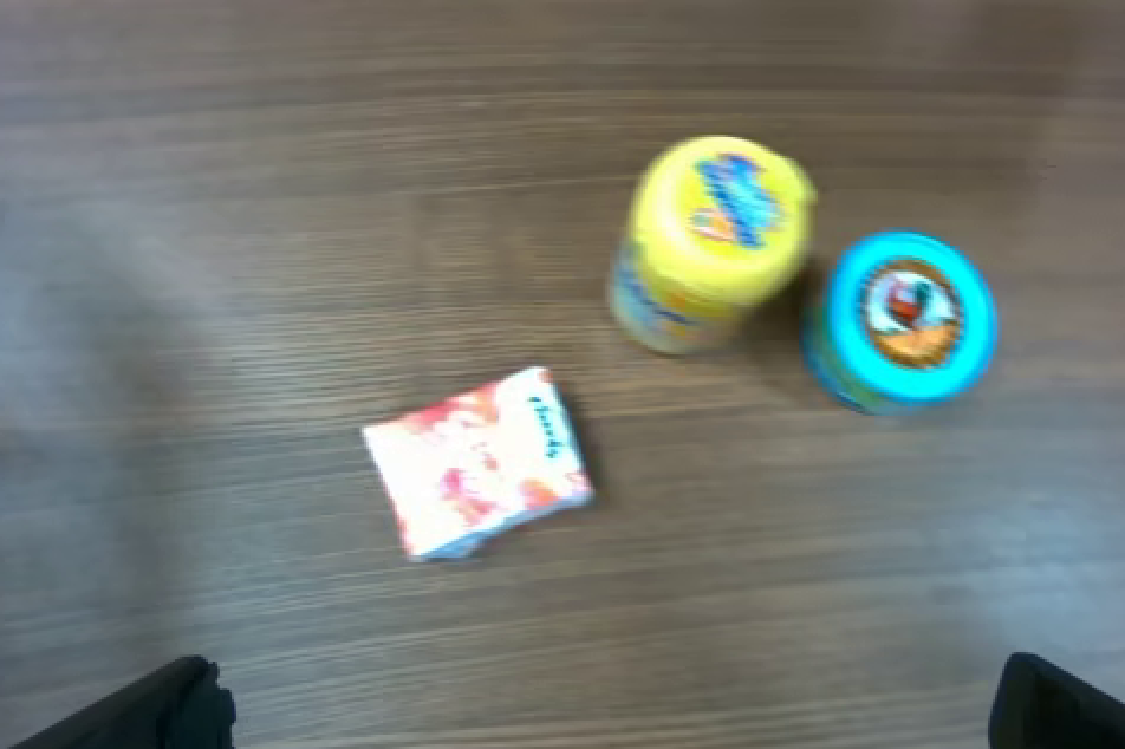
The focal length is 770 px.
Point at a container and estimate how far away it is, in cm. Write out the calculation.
Position in the image: (717, 232)
Edge pixels: (629, 223), (792, 273)
Span in pixels = √((792 - 629)² + (273 - 223)²) = 170 px
True span ≈ 5.7 cm
Distance from the camera = focal length × true span / span in pixels = 770 × 5.7 / 170 = 25.8 cm
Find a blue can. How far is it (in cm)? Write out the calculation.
Position in the image: (901, 327)
Edge pixels: (856, 407), (952, 249)
Span in pixels = √((952 - 856)² + (407 - 249)²) = 185 px
True span ≈ 7.8 cm
Distance from the camera = focal length × true span / span in pixels = 770 × 7.8 / 185 = 32.5 cm
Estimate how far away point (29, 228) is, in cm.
30.4
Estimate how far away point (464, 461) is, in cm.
28.1
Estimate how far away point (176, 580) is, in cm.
29.0
